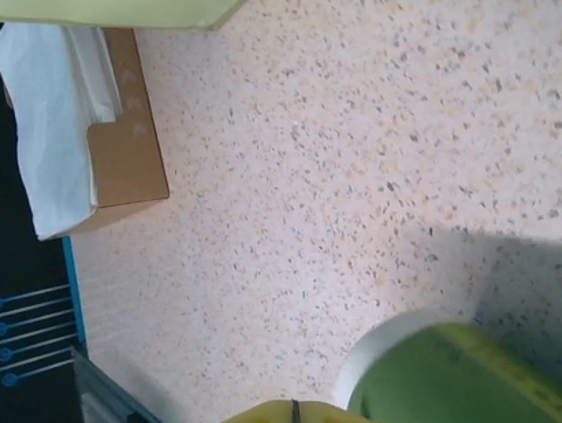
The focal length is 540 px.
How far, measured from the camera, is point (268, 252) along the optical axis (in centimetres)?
33.9

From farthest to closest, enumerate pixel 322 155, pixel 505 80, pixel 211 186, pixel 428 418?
pixel 211 186
pixel 322 155
pixel 505 80
pixel 428 418

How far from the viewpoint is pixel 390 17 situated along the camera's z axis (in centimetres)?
23.7

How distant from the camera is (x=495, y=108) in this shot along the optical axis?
20.5 centimetres

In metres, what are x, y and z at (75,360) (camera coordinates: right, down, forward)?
(-0.289, 0.210, 0.750)

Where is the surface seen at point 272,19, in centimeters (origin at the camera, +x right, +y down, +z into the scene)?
(-0.4, -10.6, 30.0)

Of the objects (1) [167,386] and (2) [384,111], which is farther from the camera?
(1) [167,386]

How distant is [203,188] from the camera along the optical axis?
1.286 feet

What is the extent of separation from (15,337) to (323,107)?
0.621 meters

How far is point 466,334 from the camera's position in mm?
189

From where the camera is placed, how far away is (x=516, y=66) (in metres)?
0.196

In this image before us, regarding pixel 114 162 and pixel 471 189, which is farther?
pixel 114 162

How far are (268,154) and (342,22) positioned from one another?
9.2 centimetres

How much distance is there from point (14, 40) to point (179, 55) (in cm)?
21.5

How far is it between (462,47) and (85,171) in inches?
11.52

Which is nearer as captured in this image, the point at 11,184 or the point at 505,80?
the point at 505,80

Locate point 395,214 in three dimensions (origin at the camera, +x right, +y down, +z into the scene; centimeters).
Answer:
(5.4, 0.1, 25.2)

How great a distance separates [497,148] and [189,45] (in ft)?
0.786

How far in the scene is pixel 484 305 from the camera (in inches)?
8.71

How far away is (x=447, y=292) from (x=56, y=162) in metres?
0.359

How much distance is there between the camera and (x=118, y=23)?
300 mm

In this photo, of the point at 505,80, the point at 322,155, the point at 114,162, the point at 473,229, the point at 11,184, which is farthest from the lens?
the point at 11,184

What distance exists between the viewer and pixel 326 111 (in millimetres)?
278
